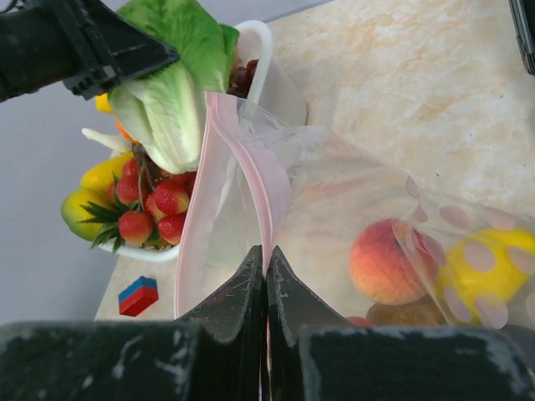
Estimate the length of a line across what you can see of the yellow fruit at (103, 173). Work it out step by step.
True span ≈ 7.3 cm
Edge pixels: (88, 188), (126, 152)
Span in the image = √((126 - 88)² + (188 - 152)²) = 52 px
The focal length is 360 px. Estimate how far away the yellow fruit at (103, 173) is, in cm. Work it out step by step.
Distance from the camera = focal length · true span / span in the image = 360 · 7.3 / 52 = 50.5 cm
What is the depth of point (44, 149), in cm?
66.9
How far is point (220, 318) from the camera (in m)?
0.08
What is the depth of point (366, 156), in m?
0.46
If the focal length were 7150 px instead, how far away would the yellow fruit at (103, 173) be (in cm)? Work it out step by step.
Distance from the camera = focal length · true span / span in the image = 7150 · 7.3 / 52 = 1003.8 cm
